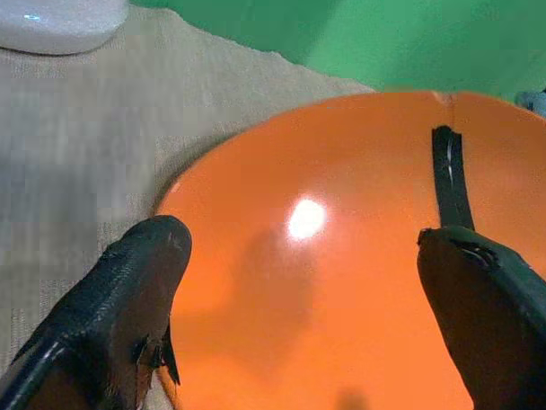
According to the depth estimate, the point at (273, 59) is 30.7 cm from the camera.
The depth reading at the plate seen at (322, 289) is 15.3 cm.
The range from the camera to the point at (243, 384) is 11.1 cm.
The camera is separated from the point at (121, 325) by 6.4 cm.
